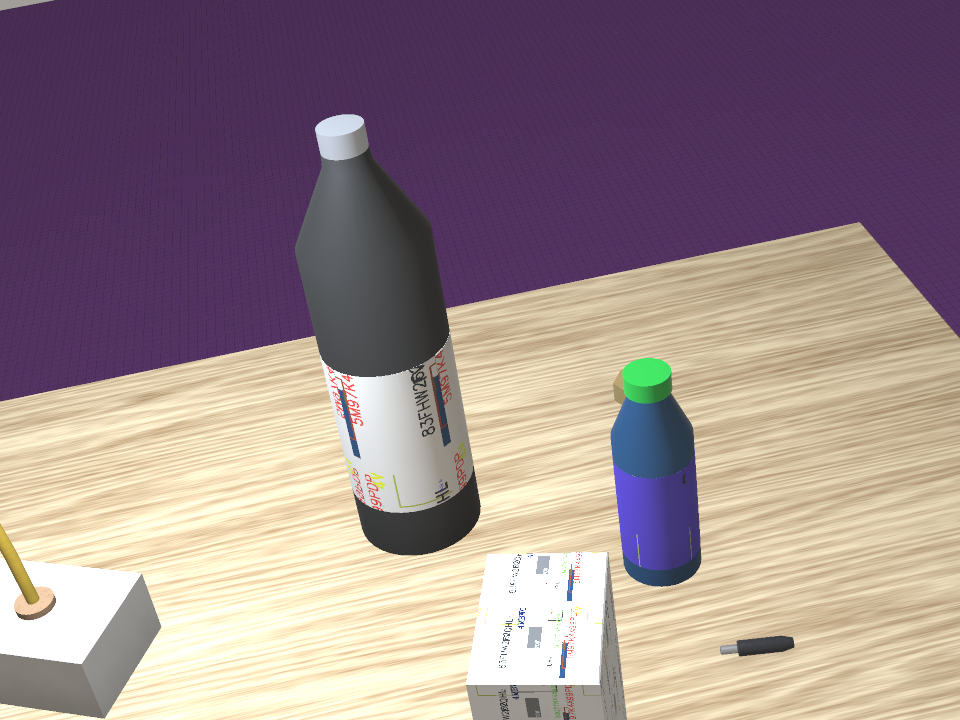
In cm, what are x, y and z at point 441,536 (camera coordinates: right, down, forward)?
(-2.7, 12.3, 97.9)

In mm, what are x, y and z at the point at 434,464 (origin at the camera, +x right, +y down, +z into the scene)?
(-31, 71, 945)

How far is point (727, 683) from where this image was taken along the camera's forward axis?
85.1 centimetres

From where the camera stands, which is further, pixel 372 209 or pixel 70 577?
pixel 70 577

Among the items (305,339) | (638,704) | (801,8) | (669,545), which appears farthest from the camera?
(801,8)

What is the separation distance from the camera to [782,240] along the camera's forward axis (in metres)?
1.265

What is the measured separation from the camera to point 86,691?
2.891 ft

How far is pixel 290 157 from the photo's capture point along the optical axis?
373.5cm

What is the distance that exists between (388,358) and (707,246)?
7.430 ft

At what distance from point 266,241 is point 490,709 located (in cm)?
277.2

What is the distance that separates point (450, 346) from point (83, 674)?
31.1 cm

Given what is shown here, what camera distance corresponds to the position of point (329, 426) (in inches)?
44.26

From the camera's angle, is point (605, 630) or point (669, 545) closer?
point (605, 630)

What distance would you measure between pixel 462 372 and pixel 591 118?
2.620 meters

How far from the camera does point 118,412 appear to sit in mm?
1182

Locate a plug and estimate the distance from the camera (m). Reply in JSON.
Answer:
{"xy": [759, 646], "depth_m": 0.861}

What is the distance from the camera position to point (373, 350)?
885 millimetres

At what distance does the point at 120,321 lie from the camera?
3.148m
